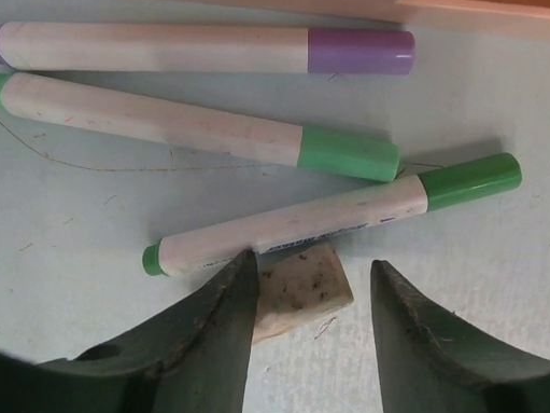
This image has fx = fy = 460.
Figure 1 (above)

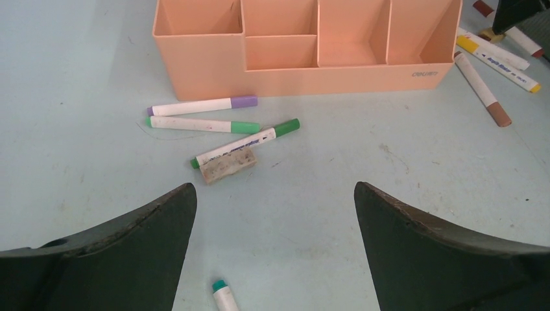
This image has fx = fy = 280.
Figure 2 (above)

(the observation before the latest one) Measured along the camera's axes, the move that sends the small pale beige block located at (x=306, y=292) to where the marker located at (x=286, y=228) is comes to 0.006 meters left, 0.020 meters up and 0.000 meters forward.
